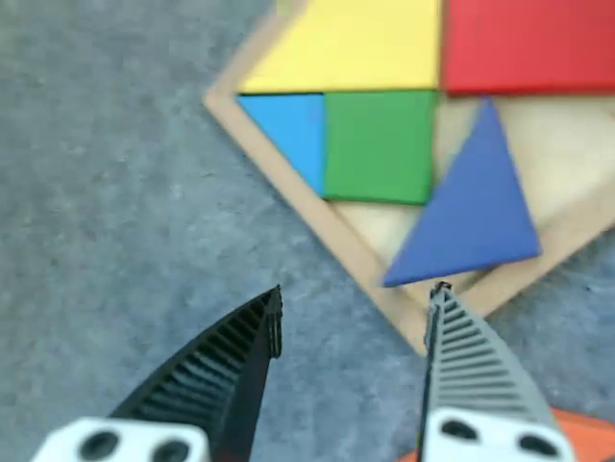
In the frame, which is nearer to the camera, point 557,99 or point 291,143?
point 557,99

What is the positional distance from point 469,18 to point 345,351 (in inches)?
4.57

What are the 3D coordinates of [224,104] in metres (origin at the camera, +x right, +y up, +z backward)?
(-0.031, 0.046, -0.159)

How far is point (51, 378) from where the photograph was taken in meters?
0.215

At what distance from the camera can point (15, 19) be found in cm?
20.2

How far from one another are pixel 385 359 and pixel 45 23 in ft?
0.676

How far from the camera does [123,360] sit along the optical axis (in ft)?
0.647

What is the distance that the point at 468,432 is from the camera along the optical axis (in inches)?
2.97

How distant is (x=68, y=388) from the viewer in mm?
211

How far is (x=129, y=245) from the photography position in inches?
7.48

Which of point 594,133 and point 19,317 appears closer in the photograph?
point 594,133

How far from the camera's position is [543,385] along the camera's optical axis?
0.138m

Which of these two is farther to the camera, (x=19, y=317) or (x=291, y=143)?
(x=19, y=317)

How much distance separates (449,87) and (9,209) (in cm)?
21.0

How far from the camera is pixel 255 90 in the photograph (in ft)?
0.503

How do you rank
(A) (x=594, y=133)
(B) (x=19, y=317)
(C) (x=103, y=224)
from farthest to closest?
(B) (x=19, y=317), (C) (x=103, y=224), (A) (x=594, y=133)

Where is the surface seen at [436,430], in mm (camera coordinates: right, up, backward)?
(22, -33, -73)

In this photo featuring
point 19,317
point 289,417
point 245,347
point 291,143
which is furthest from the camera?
point 19,317

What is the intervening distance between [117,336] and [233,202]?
86 mm

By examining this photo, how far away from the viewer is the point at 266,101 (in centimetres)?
15.2

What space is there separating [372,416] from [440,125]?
10.5cm

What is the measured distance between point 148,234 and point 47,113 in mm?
77

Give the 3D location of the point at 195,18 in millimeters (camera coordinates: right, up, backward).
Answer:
(-43, 82, -168)
